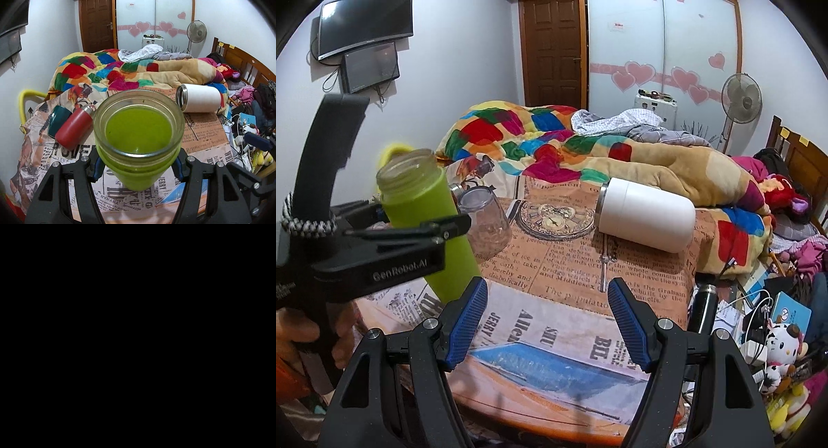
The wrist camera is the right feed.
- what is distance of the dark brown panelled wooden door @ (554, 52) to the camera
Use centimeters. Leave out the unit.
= 197.1
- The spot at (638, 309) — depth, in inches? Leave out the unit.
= 3.2
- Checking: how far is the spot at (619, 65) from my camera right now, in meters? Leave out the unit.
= 1.445
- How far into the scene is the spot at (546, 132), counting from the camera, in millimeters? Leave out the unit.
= 915
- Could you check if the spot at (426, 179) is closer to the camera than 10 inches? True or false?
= True
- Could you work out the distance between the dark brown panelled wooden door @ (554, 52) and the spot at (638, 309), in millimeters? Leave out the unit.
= 2906
